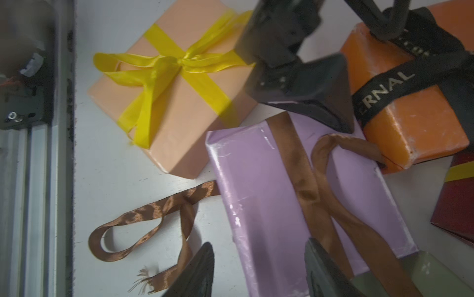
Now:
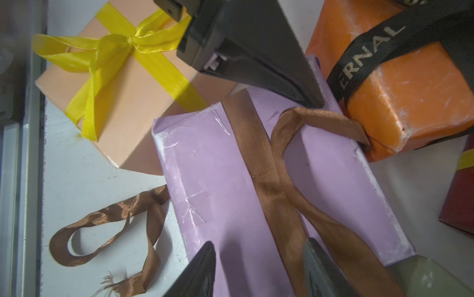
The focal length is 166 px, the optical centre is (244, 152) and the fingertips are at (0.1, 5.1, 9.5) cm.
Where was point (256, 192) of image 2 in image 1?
[297, 198]
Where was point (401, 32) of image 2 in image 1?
[412, 78]
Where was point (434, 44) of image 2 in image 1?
[433, 86]
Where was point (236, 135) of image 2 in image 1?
[280, 151]
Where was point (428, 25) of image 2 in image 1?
[430, 75]
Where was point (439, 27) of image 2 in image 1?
[439, 75]
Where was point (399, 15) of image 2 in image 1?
[409, 63]
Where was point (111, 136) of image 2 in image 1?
[160, 144]
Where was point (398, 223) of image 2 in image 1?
[406, 226]
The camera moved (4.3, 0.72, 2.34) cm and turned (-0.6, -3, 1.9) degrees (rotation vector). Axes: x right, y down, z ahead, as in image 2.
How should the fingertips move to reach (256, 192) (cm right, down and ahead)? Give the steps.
Match in image 1: (297, 198)
Lens distortion: small
Corrected for the turn = (297, 198) rotated by (0.6, 3, -1.9) degrees = (308, 195)
Shift in x = 308 - 256 = 52 px
Pixels from centre = 308 - 244 = 64 px
Depth = (focal length · move right - pixels from centre · move ahead) / shift = (166 · 4.3 - 64 · 2.34) / 52 = (713.8 - 149.76) / 52 = 564.04 / 52 = 10.8 cm
Right of the camera ≈ 0.8 cm
Down from the camera ≈ 2.4 cm
From the fingertips = (right, down, depth) - fingertips = (0.8, 2.4, 10.8) - (0.1, 5.1, 9.5) = (0.7, -2.7, 1.3) cm
Between the fingers? no
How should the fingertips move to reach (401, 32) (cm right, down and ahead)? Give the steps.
Match in image 1: (412, 78)
Lens distortion: small, but non-square pixels can throw off triangulation
Depth ≈ 10.7 cm
Right of the camera ≈ 10.1 cm
Down from the camera ≈ -7.3 cm
From the fingertips = (right, down, depth) - fingertips = (10.1, -7.3, 10.7) - (0.1, 5.1, 9.5) = (10.0, -12.4, 1.2) cm
Between the fingers? no
